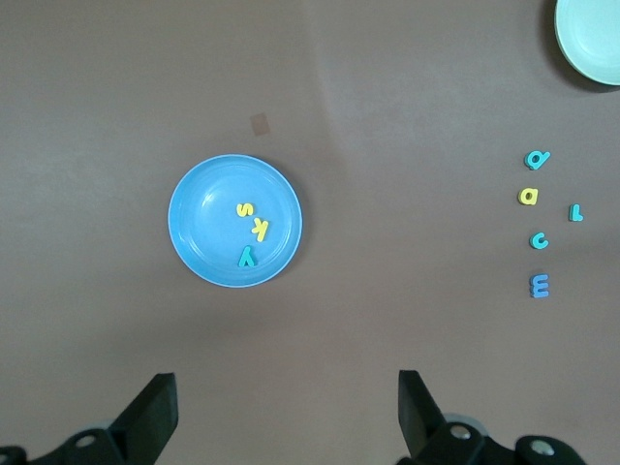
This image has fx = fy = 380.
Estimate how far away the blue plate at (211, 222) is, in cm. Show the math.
Actual size ≈ 19.8 cm
Edges: (235, 154), (235, 287)
Size in pixels = 287 - 154 = 133 px
Distance from the camera = focal length * actual size / size in pixels = 380 * 19.8 / 133 = 56.6 cm
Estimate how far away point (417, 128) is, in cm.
55.6
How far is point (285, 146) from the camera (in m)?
0.561
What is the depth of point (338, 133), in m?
0.557
